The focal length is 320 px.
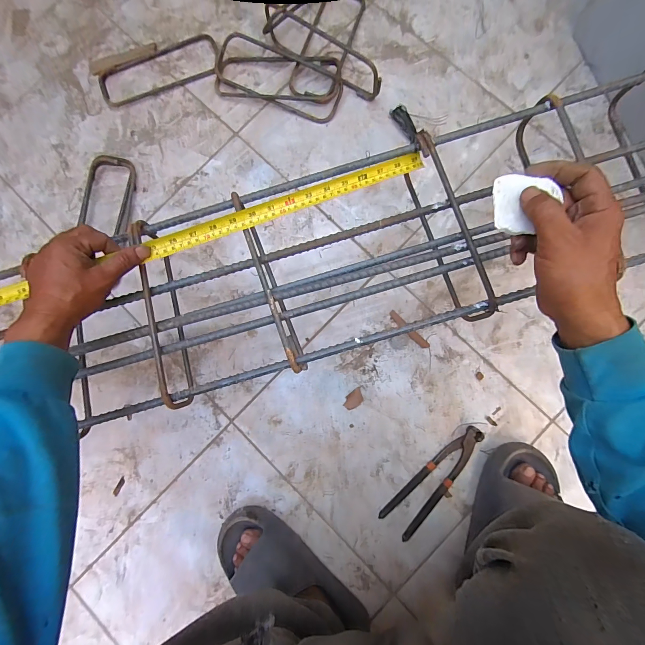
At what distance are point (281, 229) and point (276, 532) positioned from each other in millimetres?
536

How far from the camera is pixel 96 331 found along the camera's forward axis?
60.1cm

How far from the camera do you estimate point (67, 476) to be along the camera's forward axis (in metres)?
0.261

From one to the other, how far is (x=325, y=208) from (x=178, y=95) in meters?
0.400

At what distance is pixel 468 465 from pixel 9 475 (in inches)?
23.62

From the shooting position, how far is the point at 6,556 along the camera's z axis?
0.212m

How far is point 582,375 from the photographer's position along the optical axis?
0.903 ft

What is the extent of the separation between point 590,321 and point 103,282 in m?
0.463

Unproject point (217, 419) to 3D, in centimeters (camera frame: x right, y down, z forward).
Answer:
(-19.3, 17.9, 58.3)

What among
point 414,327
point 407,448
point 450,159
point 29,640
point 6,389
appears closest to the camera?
point 29,640

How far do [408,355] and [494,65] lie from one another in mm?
604

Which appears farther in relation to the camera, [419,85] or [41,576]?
[419,85]

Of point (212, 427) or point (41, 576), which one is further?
point (212, 427)

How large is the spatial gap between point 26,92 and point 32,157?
15.4 cm

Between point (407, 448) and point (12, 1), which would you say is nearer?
point (407, 448)

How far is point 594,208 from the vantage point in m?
0.257

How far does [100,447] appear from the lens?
573 mm

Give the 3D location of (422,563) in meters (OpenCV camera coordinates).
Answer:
(0.170, 0.409, 0.540)

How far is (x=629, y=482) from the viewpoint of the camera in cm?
26.3

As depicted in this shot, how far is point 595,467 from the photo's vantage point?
28.5 cm

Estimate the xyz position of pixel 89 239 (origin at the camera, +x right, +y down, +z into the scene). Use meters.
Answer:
(-0.257, -0.091, 0.348)

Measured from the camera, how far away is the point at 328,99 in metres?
0.627

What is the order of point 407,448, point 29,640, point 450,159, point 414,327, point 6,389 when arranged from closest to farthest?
1. point 29,640
2. point 6,389
3. point 414,327
4. point 407,448
5. point 450,159
